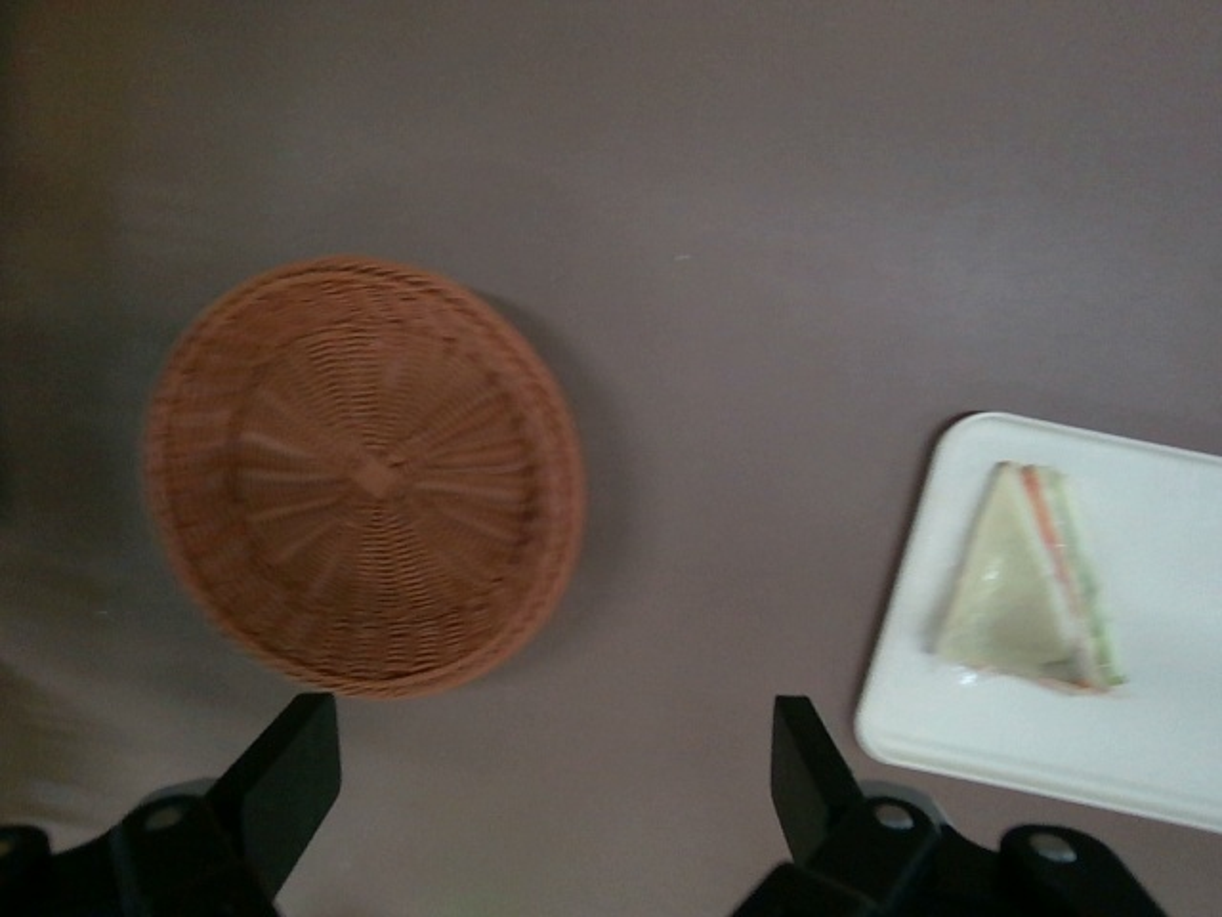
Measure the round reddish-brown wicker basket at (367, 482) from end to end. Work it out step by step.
True size ≈ 29.0 cm
Opposite edges: (230, 295), (503, 660)
Size in the image = √((503 - 230)² + (660 - 295)²) = 456 px
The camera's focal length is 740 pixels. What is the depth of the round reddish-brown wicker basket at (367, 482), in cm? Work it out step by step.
Depth = focal length × true size / size in the image = 740 × 29.0 / 456 = 47.1 cm
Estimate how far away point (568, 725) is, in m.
0.563
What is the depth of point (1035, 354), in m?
0.481
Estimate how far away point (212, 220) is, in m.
0.501
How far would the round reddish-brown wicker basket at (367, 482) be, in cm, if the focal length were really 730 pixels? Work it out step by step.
Depth = focal length × true size / size in the image = 730 × 29.0 / 456 = 46.4 cm
